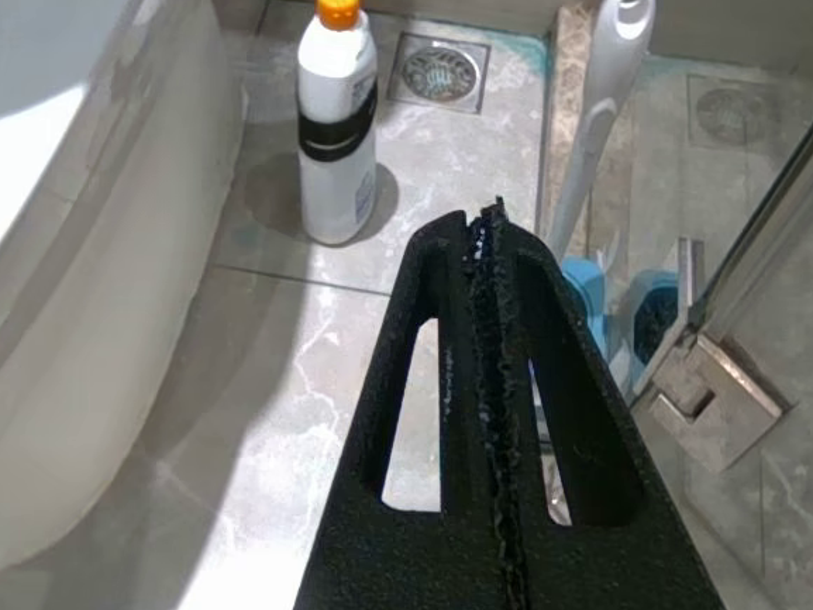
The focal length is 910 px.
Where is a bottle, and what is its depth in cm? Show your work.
Location: (334, 86)
Opposite edges: (299, 110), (375, 110)
Size in the image = 375 - 299 = 76 px
Physical size ≈ 5.9 cm
Distance from the camera = focal length × physical size / size in the image = 910 × 5.9 / 76 = 70.6 cm
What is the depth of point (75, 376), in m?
0.611
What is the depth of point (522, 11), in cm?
92.7
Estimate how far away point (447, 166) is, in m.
0.867
